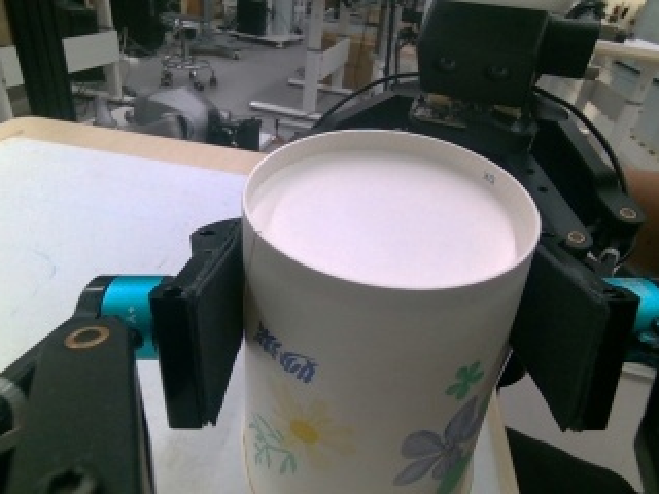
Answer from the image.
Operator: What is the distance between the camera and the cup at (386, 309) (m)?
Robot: ~0.07 m.
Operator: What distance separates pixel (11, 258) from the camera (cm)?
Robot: ~33 cm.
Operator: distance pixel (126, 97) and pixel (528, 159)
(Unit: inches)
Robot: ~110 in.
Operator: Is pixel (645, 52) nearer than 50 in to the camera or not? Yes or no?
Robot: No.
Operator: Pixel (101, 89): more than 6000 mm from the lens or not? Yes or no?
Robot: No.
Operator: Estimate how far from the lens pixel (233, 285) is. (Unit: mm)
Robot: ~88 mm.
